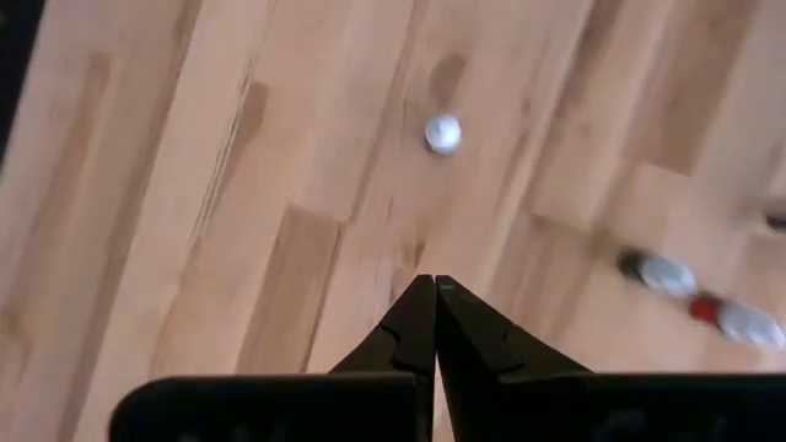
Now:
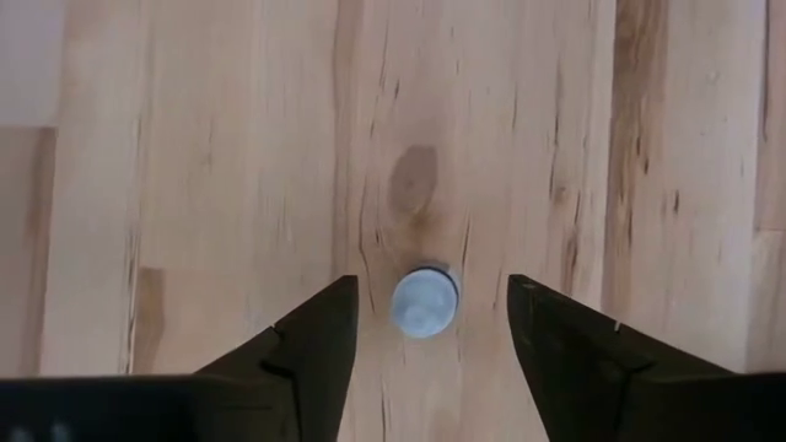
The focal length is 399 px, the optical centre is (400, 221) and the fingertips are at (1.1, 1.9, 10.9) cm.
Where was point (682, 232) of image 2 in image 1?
[586, 144]
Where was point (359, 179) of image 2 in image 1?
[414, 64]
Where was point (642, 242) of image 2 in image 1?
[564, 145]
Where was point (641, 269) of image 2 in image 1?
[558, 159]
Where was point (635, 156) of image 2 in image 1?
[573, 99]
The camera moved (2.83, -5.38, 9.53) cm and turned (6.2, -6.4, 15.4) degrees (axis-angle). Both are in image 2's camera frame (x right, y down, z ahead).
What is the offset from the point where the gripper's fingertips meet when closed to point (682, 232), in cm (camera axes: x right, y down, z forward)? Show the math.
Match in image 1: (586, 144)
Lens distortion: small
Corrected for the turn = (586, 144) rotated by (-6.2, 6.4, -15.4) degrees = (615, 130)
Shift in y = 130 - 232 = -102 px
Pixels from centre = 130 - 221 = -91 px
Depth = (focal length * move down - pixels from centre * move ahead) / shift = (399 * (-5.38) - (-91) * 9.53) / (-102) = (-2146.62 - (-867.23)) / (-102) = -1279.39 / (-102) = 12.5 cm
Right of the camera = (x - centre x) * depth / focal length = (682 - 400) * 12.5 / 399 = 8.8 cm
Down from the camera = (y - centre y) * depth / focal length = (232 - 221) * 12.5 / 399 = 0.3 cm
From the fingertips = (right, down, depth) - fingertips = (8.8, 0.3, 12.5) - (1.1, 1.9, 10.9) = (7.7, -1.6, 1.6) cm
Would closing now pinch that exact spot? no
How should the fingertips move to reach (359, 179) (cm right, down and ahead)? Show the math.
Match in image 1: (414, 64)
Lens distortion: small
Corrected for the turn = (414, 64) rotated by (-6.2, 6.4, -15.4) degrees = (422, 107)
Shift in y = 107 - 179 = -72 px
Pixels from centre = 107 - 221 = -114 px
Depth = (focal length * move down - pixels from centre * move ahead) / shift = (399 * (-5.38) - (-114) * 9.53) / (-72) = (-2146.62 - (-1086.42)) / (-72) = -1060.2 / (-72) = 14.7 cm
Right of the camera = (x - centre x) * depth / focal length = (359 - 400) * 14.7 / 399 = -1.5 cm
Down from the camera = (y - centre y) * depth / focal length = (179 - 221) * 14.7 / 399 = -1.5 cm
From the fingertips = (right, down, depth) - fingertips = (-1.5, -1.5, 14.7) - (1.1, 1.9, 10.9) = (-2.6, -3.4, 3.8) cm
Would closing now pinch that exact spot? no
